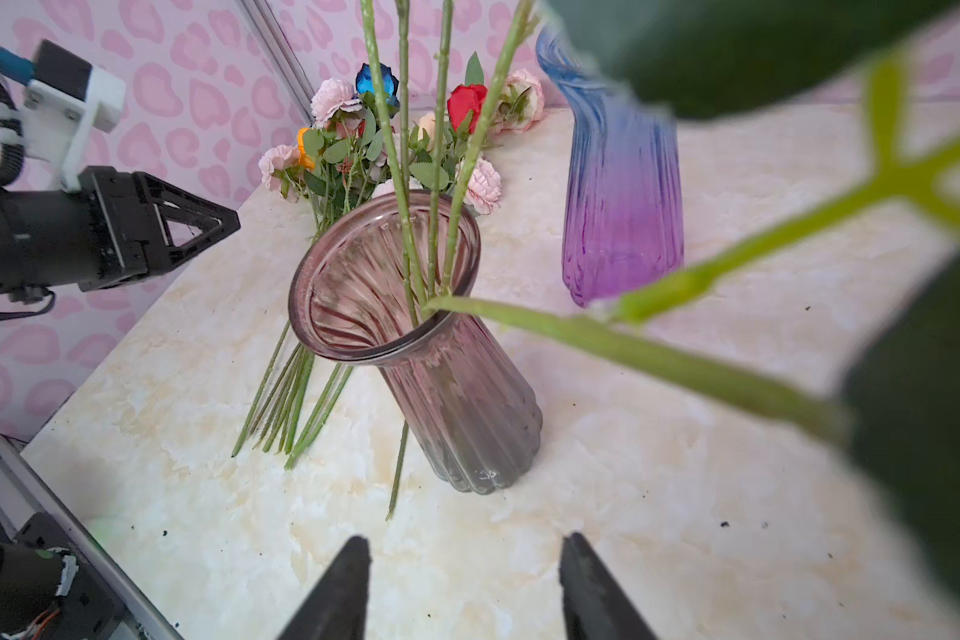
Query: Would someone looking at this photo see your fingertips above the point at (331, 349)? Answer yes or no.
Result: no
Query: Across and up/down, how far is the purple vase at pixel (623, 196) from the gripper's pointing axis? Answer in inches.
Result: right by 4.6in; up by 1.4in
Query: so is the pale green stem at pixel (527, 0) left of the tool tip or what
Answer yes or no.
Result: no
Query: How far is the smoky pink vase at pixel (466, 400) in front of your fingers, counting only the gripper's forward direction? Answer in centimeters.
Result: about 13.3cm
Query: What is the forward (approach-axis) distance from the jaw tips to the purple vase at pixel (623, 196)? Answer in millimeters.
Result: about 226mm
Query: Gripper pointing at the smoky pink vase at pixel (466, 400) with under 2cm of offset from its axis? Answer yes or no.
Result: no
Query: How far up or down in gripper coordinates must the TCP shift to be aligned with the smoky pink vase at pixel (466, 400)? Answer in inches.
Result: down by 2.3in
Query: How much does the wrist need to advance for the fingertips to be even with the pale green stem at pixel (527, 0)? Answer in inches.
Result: about 3.8in
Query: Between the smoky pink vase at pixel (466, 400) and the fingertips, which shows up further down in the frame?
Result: the fingertips
